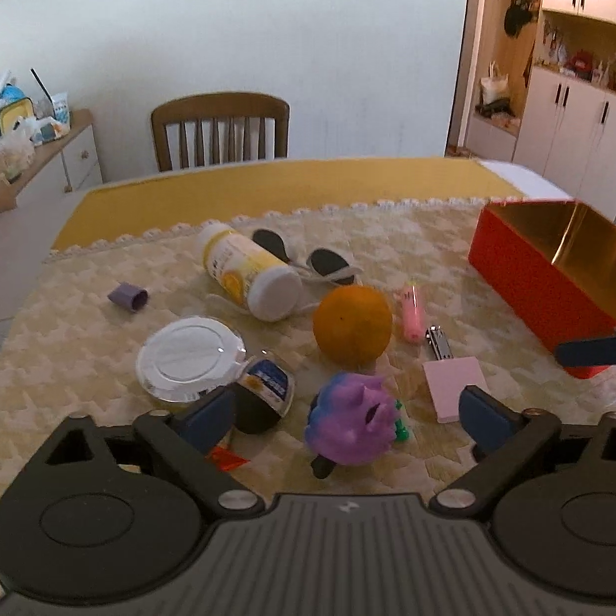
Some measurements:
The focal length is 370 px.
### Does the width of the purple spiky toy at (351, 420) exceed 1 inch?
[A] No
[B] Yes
B

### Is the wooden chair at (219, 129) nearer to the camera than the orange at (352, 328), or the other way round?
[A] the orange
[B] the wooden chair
A

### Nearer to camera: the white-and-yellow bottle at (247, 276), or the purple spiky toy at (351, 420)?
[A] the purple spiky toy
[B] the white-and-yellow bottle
A

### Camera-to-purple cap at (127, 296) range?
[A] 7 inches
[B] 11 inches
B

